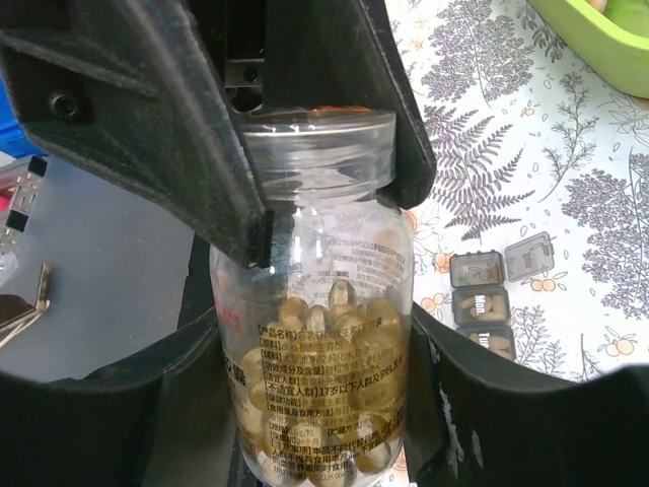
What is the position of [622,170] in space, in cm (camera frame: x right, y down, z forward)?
(23.2, -6.0, 30.8)

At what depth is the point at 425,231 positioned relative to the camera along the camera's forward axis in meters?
0.36

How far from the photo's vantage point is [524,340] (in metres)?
0.29

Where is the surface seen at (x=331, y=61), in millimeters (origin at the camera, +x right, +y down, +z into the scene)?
(2, -50, 107)

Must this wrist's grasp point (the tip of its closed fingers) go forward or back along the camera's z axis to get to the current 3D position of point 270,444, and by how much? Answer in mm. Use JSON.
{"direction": "back", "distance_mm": 54}

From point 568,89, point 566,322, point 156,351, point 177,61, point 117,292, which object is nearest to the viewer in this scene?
point 177,61

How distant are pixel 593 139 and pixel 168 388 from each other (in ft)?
1.23

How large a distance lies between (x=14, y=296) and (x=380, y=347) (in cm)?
65.9

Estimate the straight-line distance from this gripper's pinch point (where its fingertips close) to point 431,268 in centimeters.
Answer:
21.4

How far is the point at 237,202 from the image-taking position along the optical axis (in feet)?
0.22

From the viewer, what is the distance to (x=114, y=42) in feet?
0.26

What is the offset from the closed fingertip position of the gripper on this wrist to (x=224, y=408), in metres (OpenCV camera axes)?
(-0.026, 0.025, -0.040)

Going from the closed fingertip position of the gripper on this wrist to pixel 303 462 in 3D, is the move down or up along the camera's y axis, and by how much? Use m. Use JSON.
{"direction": "down", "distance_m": 0.032}

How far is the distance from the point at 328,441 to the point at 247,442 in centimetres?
2.4

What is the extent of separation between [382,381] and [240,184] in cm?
5.7

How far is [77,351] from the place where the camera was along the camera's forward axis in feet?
1.61

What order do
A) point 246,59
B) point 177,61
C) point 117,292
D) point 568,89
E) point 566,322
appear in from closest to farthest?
point 177,61 → point 246,59 → point 566,322 → point 568,89 → point 117,292

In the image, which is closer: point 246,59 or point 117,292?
point 246,59

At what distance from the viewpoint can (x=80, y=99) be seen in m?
0.10

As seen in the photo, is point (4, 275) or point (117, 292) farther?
point (4, 275)

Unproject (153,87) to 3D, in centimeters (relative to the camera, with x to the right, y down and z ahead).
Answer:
(-3.2, -3.0, 7.3)

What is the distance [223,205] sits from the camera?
70 mm

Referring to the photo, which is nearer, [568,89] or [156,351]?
[156,351]

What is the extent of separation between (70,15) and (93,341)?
0.48 meters

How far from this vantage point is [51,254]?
595mm

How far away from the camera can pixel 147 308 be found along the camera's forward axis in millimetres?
467

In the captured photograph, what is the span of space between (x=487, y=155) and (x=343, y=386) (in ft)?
1.07
